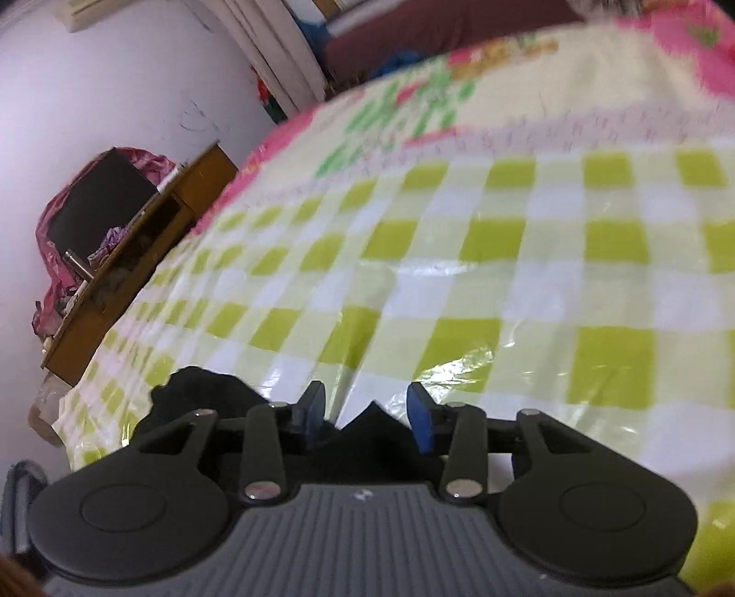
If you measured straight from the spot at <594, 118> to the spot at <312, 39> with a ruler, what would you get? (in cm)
About 228.6cm.
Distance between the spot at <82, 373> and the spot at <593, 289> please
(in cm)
About 163.8cm.
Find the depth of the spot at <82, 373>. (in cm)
About 107.7cm.
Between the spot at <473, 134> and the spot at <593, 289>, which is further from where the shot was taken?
The spot at <473, 134>.
